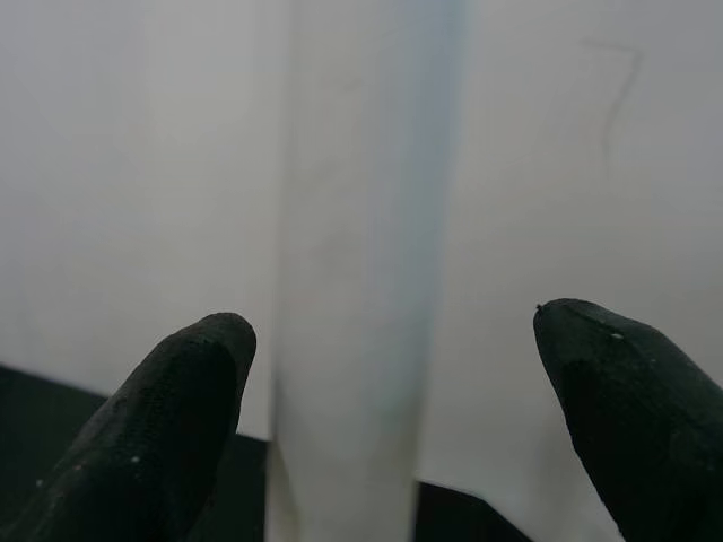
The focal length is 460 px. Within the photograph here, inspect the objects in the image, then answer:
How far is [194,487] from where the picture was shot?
0.224ft

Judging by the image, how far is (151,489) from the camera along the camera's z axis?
2.37 inches

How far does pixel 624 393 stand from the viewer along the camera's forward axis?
0.227 ft

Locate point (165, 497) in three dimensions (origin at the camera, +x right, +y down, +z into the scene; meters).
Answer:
(-0.027, 0.031, 0.062)

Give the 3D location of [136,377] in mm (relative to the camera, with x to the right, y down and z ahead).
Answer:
(-36, 17, 71)

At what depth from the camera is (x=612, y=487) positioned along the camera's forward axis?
71mm

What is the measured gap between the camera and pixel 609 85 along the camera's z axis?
339 mm

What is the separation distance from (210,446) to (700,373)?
0.08 meters

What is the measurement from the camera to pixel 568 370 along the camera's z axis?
81mm

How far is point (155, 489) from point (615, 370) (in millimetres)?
70

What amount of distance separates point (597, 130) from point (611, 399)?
0.34 m

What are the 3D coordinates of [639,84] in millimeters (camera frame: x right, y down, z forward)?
(200, -137, 334)

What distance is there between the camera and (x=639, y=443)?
0.07 metres

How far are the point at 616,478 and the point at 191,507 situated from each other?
0.211ft

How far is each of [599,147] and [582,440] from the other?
1.100 ft

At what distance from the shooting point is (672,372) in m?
0.07

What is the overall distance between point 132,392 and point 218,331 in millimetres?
23

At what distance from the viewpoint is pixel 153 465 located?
0.06 m
